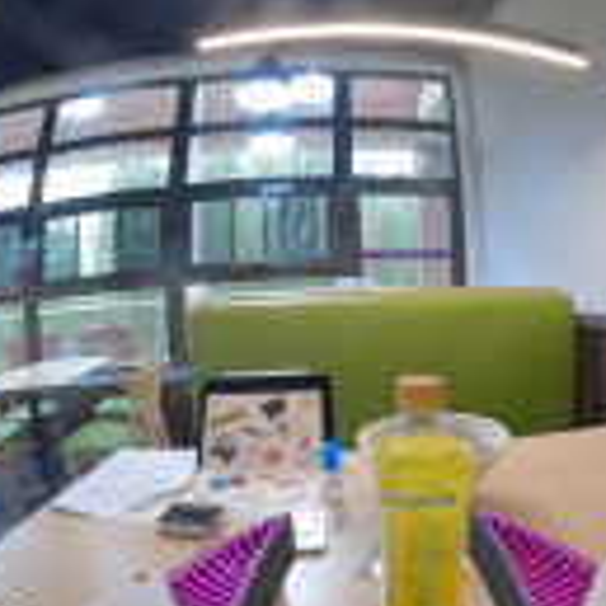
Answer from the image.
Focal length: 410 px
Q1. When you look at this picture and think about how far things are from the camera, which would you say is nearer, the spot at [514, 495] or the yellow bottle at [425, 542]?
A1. It's the yellow bottle at [425, 542].

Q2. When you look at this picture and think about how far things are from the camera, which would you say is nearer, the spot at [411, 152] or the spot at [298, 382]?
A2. It's the spot at [298, 382].

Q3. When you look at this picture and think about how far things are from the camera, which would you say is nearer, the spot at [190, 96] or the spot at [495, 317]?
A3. It's the spot at [495, 317].

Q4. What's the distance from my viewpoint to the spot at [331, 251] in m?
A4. Estimated at 3.09 m.

